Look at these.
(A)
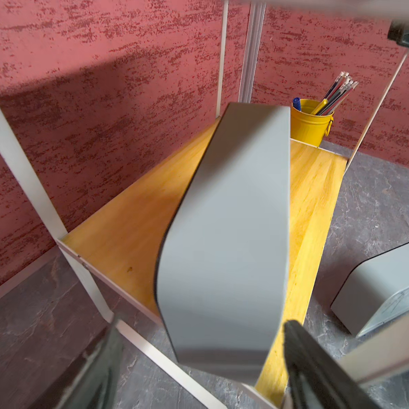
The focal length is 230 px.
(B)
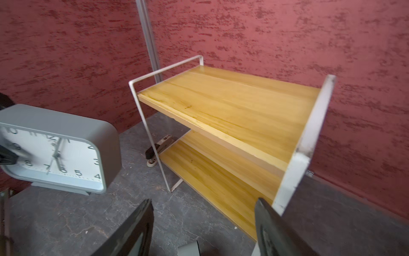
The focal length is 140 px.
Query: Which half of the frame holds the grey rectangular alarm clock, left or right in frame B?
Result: left
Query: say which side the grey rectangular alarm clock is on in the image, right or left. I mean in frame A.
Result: right
